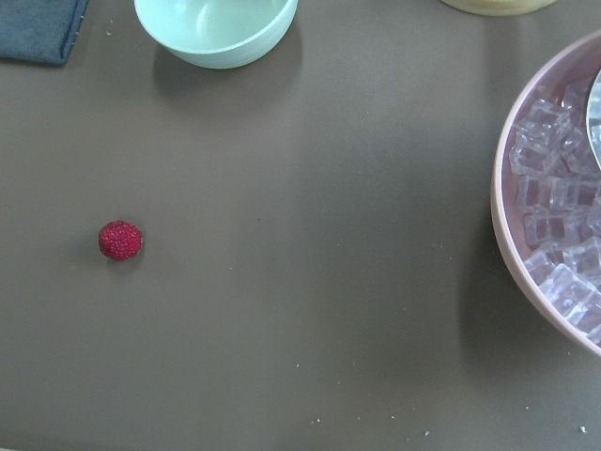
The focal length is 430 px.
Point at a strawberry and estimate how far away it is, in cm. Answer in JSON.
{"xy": [120, 241], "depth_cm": 33.1}
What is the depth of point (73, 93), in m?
0.401
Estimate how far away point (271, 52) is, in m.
0.378
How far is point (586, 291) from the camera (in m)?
0.236
